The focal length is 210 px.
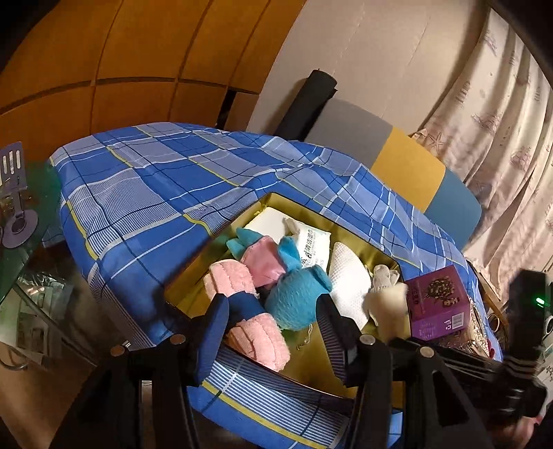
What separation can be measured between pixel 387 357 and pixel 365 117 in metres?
1.174

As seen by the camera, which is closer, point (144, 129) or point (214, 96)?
point (144, 129)

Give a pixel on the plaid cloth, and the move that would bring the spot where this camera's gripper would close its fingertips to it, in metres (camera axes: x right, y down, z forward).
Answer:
(145,193), offset (-0.211, -0.115, 0.176)

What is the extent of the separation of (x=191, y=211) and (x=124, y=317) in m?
0.193

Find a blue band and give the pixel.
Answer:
(244, 306)

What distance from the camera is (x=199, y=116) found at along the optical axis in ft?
2.971

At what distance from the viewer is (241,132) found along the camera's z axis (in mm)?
742

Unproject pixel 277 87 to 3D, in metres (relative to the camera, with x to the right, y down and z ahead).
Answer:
(0.041, -1.036, 1.164)

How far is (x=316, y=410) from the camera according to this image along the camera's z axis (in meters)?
0.163

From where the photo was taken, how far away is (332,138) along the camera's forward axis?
3.207 ft

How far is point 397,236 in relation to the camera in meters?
0.624

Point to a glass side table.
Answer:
(31, 241)

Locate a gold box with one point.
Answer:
(311, 349)

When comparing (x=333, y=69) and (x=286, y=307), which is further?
(x=333, y=69)

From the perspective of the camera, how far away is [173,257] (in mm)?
242

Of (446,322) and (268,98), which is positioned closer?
(446,322)

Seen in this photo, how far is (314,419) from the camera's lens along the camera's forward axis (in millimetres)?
156

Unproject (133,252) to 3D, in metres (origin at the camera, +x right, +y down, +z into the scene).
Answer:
(-0.168, 0.014, 0.220)

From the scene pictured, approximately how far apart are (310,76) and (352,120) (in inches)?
15.29

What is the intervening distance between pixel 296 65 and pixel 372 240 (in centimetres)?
128.1

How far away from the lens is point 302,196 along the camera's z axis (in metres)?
0.500
